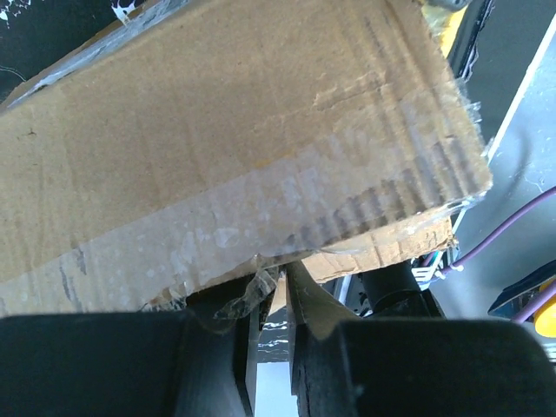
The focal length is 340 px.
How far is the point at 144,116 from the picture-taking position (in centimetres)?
9.3

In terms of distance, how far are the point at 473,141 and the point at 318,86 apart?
0.036 metres

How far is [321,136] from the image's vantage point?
7.8 cm

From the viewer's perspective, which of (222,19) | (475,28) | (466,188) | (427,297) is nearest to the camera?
(466,188)

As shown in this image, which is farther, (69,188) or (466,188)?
(69,188)

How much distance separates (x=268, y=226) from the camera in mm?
79

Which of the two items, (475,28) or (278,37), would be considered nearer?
(278,37)

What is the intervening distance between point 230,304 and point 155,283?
20mm

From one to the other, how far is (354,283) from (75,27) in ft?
1.343

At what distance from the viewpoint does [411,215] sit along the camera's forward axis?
0.071 m

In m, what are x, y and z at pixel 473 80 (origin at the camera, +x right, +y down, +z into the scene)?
(0.172, -0.116, 0.297)

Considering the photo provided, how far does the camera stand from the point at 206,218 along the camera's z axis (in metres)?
0.083

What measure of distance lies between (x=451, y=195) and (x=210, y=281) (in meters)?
0.057

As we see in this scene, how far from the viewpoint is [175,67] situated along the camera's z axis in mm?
92

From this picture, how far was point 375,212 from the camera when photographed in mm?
73

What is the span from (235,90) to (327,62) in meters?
0.024

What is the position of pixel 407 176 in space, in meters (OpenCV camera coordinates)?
(0.027, -0.007, 0.072)

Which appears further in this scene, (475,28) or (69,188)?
(475,28)

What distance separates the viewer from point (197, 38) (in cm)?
9.1

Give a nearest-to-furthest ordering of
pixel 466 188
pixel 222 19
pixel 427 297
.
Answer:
pixel 466 188, pixel 222 19, pixel 427 297

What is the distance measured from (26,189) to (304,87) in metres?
0.088

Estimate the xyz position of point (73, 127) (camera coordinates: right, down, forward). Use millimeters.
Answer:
(-61, -25, 99)

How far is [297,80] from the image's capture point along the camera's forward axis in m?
0.082
